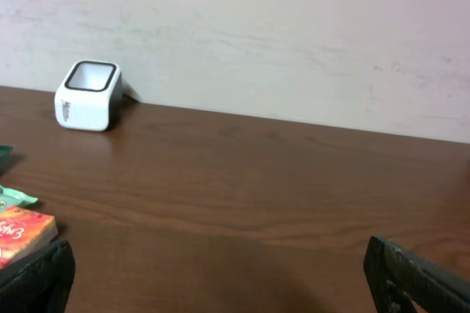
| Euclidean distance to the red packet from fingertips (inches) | 9.5 |
